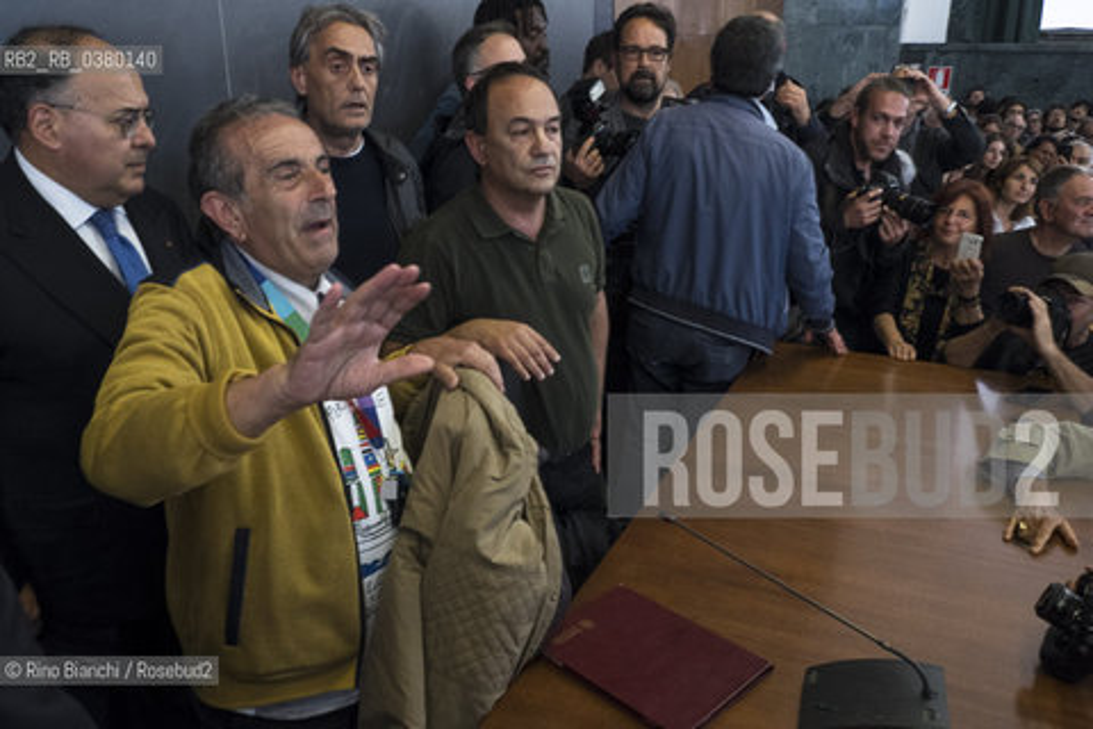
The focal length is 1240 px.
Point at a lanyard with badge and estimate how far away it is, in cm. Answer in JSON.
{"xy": [358, 459], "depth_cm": 186.4}
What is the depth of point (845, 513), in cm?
224.2
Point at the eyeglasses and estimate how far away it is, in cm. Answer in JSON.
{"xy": [114, 119], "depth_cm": 207.8}
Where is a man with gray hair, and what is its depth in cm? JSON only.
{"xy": [720, 226], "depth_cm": 291.1}
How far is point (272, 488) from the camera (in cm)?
178.9
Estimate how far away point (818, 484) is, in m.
2.327
